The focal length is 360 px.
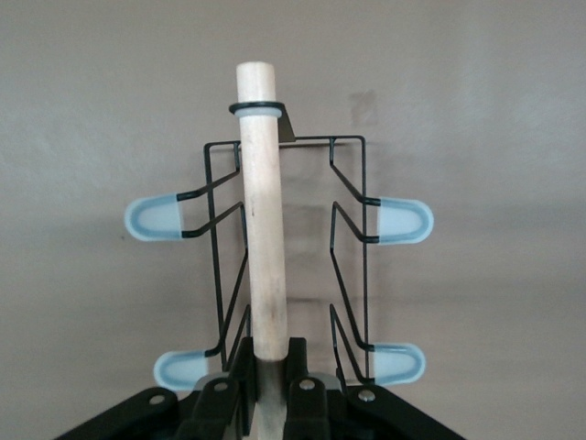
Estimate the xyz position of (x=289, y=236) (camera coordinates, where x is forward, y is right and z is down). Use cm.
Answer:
(32.6, -0.6, 1.1)

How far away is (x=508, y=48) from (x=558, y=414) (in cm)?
34.0

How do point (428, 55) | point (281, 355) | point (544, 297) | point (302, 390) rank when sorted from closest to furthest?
point (302, 390), point (281, 355), point (428, 55), point (544, 297)

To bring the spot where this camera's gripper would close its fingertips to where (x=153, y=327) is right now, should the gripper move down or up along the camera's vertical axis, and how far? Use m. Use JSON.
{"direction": "down", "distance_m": 0.039}

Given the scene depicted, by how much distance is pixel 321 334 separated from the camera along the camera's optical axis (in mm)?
336

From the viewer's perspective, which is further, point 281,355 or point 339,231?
point 339,231

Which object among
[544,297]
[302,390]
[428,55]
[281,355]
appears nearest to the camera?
[302,390]

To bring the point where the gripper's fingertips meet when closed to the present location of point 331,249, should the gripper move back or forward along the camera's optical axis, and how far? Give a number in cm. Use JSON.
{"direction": "forward", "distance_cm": 16.0}

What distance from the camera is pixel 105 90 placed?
0.32 meters

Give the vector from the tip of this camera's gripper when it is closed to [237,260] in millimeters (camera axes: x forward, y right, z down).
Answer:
(167, -44, -28)

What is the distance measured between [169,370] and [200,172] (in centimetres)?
19.9

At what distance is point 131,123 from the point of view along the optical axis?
1.052 ft

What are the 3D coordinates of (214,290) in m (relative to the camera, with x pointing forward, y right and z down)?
(0.336, -0.077, 0.063)

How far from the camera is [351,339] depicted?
0.34 m

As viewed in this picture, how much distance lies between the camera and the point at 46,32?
1.031ft

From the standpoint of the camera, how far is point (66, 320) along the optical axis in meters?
0.35

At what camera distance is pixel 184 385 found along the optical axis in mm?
163

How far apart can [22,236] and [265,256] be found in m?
0.33

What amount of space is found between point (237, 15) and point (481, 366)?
15.30 inches

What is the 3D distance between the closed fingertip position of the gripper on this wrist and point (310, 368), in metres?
0.19

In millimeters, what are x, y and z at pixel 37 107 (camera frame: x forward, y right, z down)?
(323, -237, -107)

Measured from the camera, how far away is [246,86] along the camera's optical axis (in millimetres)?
120

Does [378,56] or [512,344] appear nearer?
[378,56]

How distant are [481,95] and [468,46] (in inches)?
1.69

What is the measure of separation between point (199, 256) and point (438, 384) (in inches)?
10.16

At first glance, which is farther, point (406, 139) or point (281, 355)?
point (406, 139)

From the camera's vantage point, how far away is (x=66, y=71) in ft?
1.04
